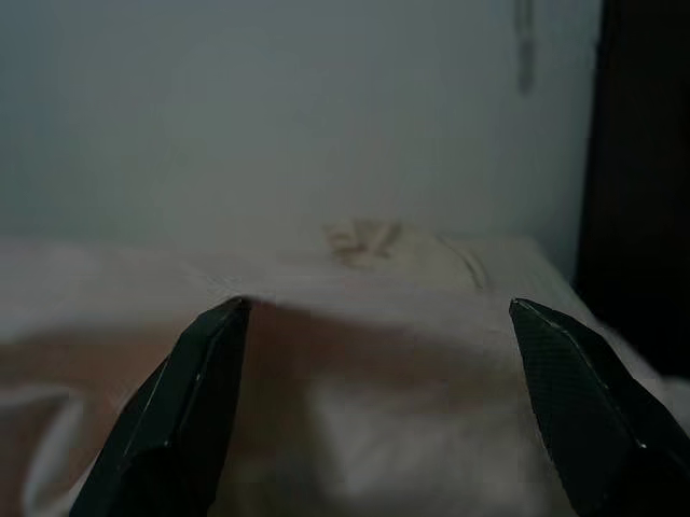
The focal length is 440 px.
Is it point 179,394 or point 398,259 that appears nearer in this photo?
point 179,394

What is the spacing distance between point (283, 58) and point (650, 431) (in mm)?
871

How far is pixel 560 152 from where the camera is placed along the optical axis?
857 millimetres

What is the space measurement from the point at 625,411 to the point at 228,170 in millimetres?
918

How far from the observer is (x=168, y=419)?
69mm

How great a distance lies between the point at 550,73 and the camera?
0.81 meters

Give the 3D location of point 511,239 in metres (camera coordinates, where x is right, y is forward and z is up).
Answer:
(0.349, 0.921, 0.025)

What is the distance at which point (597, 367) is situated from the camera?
0.08m

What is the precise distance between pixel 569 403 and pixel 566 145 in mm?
892

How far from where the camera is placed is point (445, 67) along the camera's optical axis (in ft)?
2.68

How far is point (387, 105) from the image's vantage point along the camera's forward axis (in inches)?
33.30

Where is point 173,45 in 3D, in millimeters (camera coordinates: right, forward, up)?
(-325, 830, 389)

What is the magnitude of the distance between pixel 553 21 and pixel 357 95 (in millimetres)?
370

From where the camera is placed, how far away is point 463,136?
0.86m

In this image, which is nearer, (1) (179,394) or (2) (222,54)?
(1) (179,394)

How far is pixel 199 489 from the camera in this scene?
0.07 meters

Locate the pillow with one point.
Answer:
[377,432]

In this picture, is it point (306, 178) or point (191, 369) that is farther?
point (306, 178)
